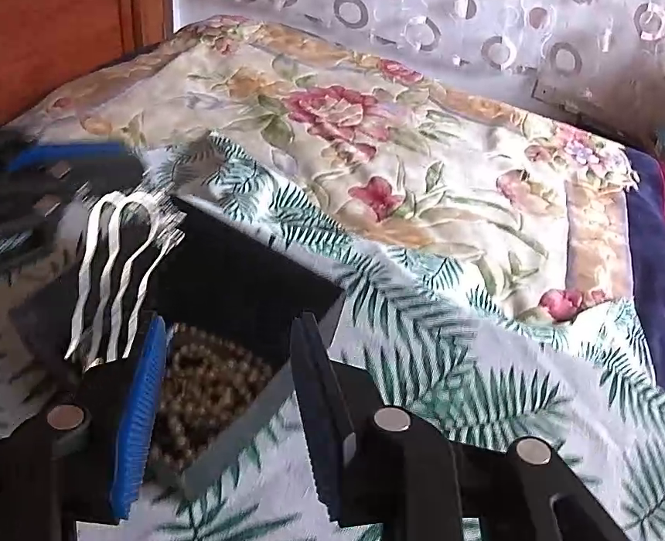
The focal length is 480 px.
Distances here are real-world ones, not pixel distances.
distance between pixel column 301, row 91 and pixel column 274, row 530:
1.08 meters.
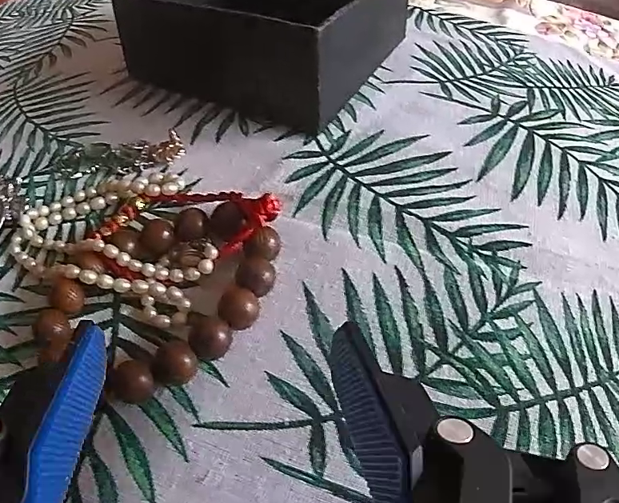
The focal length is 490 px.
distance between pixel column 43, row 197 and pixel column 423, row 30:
0.27 meters.
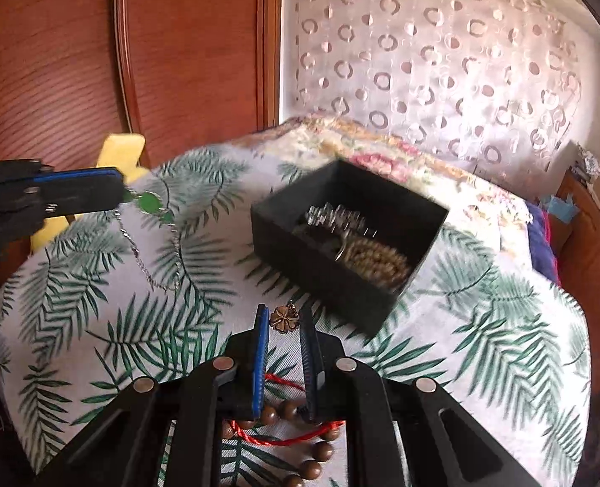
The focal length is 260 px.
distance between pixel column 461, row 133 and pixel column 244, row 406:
2.10 meters.
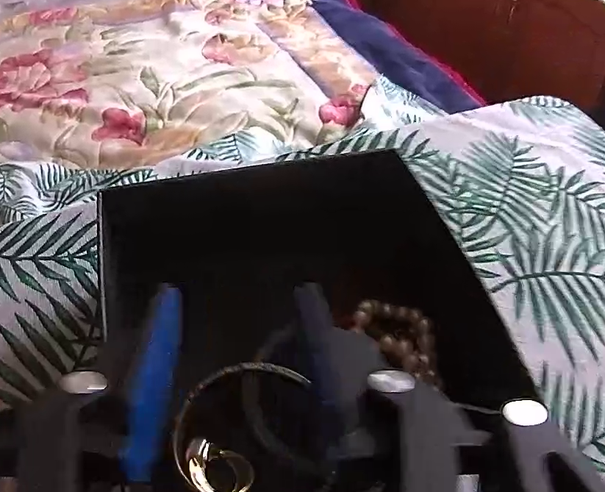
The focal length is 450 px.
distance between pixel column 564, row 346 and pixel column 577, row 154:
0.18 meters.
